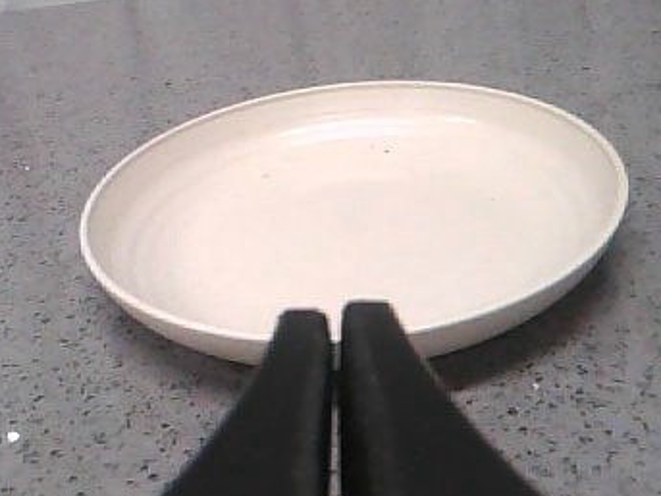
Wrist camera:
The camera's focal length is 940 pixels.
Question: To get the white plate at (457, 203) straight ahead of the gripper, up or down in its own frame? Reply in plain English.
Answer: It's down.

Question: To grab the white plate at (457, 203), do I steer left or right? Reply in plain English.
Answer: My answer: right.

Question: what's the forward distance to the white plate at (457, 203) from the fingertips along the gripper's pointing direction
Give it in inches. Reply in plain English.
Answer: That'd be 8.7in.

